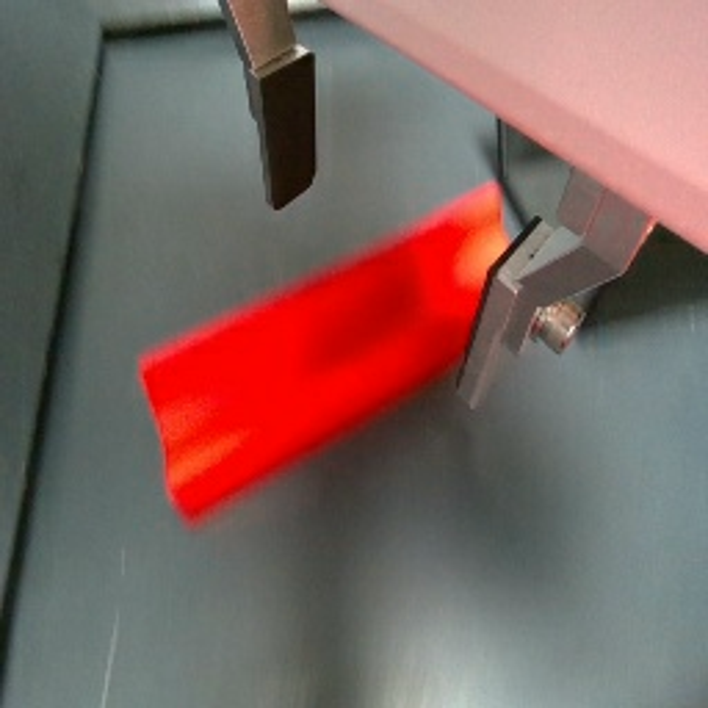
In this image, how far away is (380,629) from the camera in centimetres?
12.9

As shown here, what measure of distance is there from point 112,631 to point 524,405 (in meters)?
0.151

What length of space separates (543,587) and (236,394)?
110 mm

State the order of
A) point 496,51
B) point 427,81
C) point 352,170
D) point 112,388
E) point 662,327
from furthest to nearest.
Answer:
1. point 427,81
2. point 352,170
3. point 662,327
4. point 112,388
5. point 496,51

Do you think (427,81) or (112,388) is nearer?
(112,388)

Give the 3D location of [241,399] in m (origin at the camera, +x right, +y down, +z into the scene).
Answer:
(-0.034, 0.011, 0.144)

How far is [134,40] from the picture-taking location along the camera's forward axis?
0.900 ft

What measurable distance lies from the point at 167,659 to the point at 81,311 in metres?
0.112

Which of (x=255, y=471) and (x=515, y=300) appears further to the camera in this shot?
(x=255, y=471)

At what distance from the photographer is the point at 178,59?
0.881ft

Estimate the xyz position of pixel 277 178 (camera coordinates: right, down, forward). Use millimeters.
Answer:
(-23, -46, 149)

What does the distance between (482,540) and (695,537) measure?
0.074m

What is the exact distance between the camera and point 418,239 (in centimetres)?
17.0

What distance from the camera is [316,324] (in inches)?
6.06

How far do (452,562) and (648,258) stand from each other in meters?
0.104

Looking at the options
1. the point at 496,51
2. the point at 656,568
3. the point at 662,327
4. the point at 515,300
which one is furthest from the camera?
the point at 662,327

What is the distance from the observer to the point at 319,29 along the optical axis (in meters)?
0.294

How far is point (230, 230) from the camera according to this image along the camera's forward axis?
7.96 inches

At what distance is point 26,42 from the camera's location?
0.208m

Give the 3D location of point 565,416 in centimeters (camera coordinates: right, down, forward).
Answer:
(8.4, 1.7, 16.5)

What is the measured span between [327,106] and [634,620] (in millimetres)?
232

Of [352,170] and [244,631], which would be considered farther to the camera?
[352,170]

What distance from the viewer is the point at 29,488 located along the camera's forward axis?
14.3cm
